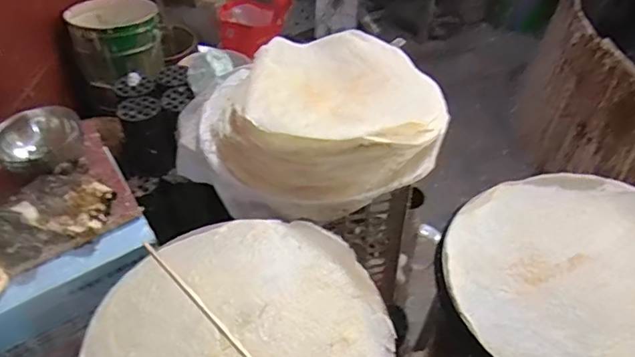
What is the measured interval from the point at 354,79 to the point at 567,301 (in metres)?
0.546

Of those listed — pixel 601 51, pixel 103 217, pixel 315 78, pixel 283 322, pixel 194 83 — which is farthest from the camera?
pixel 601 51

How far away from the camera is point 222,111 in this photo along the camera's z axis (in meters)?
1.009

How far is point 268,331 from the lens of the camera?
0.652 meters

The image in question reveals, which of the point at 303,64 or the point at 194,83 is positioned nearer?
the point at 303,64

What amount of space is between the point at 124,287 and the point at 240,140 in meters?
0.310

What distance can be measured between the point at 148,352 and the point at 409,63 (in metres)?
0.744

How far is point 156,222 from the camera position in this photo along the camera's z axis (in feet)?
4.497

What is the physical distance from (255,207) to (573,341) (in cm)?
53.6

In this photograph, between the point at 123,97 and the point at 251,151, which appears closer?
the point at 251,151

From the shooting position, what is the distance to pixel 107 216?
83.8 centimetres

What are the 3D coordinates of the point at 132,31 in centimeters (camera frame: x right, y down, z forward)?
(-63.7, -50.5, 176.7)

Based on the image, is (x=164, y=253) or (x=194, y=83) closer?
(x=164, y=253)

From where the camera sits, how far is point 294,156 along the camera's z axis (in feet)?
2.690

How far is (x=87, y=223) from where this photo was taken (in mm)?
817

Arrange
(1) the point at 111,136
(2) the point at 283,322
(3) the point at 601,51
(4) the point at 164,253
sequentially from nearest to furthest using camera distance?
(2) the point at 283,322
(4) the point at 164,253
(3) the point at 601,51
(1) the point at 111,136

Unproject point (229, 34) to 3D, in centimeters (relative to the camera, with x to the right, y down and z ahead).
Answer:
(-39.6, -64.8, 230.9)

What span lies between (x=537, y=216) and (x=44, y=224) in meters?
0.770

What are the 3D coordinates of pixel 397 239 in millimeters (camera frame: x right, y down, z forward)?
(168, 129, 1081)

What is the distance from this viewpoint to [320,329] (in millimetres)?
658

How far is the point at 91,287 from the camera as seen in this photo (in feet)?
2.712

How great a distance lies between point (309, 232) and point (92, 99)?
1.454m

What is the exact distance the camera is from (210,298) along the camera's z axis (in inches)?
26.76
